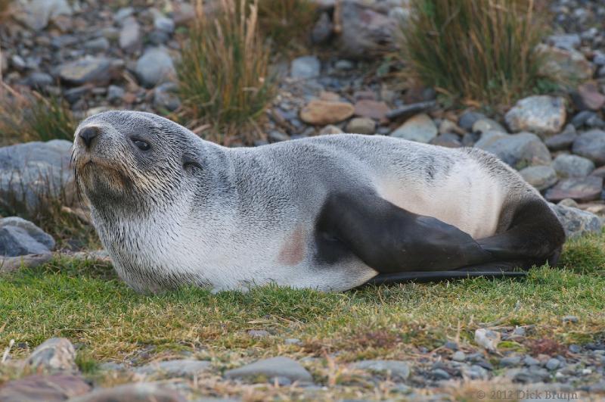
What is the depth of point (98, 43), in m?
13.80
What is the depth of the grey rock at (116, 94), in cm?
1208.2
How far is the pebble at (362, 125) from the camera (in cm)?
1087.5
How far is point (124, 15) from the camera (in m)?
14.82
